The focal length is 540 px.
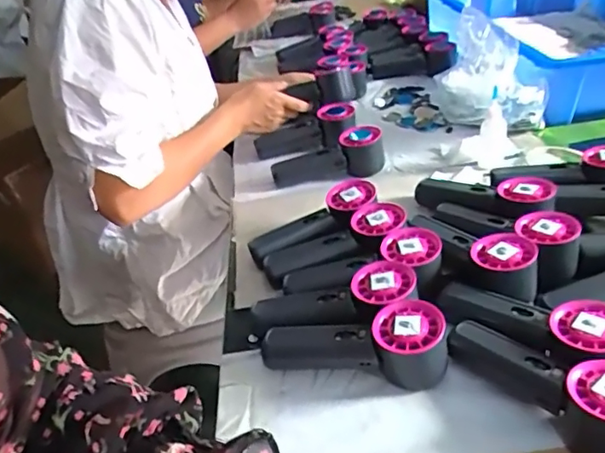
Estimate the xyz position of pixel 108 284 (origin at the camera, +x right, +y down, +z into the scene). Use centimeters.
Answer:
(-31.3, 9.4, 86.8)

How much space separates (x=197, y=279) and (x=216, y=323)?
10.8 cm

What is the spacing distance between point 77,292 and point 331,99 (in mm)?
541

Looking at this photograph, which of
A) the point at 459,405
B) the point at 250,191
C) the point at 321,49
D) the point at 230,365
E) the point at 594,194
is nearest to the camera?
the point at 459,405

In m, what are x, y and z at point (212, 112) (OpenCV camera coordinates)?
(-0.135, -0.170, 0.806)

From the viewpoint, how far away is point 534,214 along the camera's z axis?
0.54m

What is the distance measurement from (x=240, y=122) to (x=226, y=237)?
0.18m

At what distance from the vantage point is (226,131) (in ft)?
2.73

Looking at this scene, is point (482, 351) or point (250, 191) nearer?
point (482, 351)

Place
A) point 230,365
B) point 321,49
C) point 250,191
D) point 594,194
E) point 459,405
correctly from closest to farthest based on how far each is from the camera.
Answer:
point 459,405, point 230,365, point 594,194, point 250,191, point 321,49

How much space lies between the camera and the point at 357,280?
19.49 inches

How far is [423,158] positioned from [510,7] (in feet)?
2.63

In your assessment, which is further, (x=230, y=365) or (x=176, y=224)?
(x=176, y=224)

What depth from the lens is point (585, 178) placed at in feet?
1.99

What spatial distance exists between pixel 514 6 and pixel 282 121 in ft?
2.65

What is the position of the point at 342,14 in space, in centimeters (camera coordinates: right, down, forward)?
(11.1, -59.2, 150.3)

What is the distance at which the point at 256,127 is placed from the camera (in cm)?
84.6

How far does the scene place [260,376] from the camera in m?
0.48

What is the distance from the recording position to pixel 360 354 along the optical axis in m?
0.45

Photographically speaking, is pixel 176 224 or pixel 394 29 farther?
pixel 394 29

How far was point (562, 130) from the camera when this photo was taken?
2.694 feet

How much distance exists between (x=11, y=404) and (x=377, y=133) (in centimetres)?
55.5

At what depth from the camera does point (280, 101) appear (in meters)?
0.84
